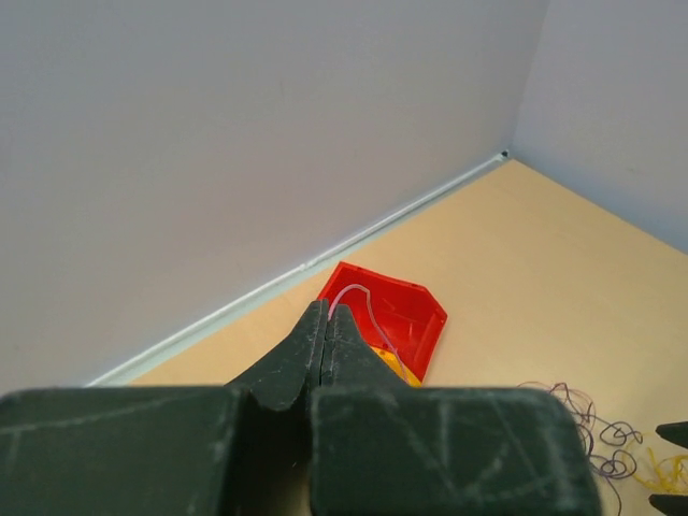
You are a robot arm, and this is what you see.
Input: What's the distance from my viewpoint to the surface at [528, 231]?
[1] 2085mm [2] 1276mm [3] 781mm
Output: 3
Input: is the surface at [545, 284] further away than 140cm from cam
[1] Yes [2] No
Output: 2
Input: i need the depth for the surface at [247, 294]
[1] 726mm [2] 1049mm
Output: 1
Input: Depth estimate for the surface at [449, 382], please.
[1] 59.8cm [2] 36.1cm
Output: 1
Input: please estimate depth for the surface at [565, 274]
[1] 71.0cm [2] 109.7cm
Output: 1
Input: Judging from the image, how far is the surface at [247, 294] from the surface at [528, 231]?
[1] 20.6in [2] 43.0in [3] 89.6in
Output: 1
